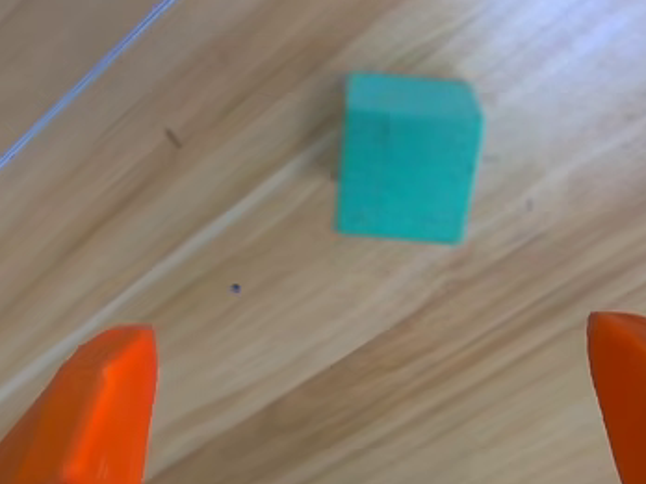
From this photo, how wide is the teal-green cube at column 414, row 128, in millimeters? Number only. 39
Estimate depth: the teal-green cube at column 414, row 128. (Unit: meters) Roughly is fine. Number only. 0.21
